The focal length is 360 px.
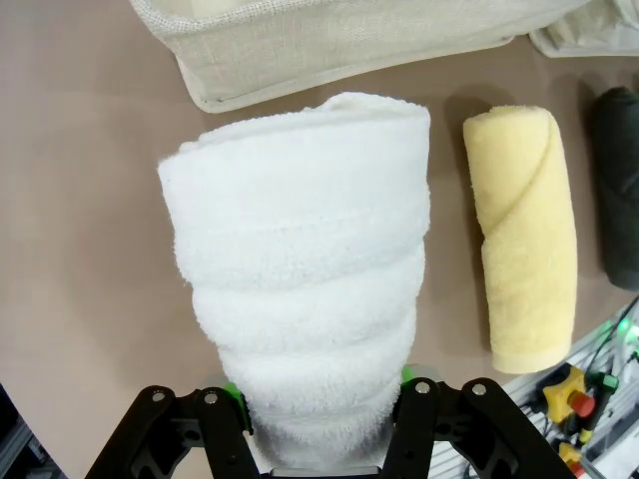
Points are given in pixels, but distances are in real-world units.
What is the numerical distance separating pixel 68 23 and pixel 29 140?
0.102 metres

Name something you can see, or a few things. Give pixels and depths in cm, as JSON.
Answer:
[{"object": "white roll", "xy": [305, 270], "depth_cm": 8.0}]

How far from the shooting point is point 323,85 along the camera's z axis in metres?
0.248

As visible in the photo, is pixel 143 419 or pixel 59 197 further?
pixel 59 197

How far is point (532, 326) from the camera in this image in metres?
0.244

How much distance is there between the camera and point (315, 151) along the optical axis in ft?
0.235

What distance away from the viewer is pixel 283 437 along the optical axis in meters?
0.101

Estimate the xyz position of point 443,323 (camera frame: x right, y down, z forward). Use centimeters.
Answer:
(11.0, 6.9, 30.2)

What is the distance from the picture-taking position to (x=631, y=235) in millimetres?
262

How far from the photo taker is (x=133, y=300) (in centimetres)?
25.5

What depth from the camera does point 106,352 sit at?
0.258 meters

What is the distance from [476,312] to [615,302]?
23.4cm

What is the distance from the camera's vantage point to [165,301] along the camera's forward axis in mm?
259

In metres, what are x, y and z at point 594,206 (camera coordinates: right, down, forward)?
(0.299, -0.043, 0.310)

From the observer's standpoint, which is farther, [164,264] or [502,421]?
[164,264]

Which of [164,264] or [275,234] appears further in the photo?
[164,264]

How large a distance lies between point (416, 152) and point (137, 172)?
22.4 centimetres

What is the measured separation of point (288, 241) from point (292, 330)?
23mm
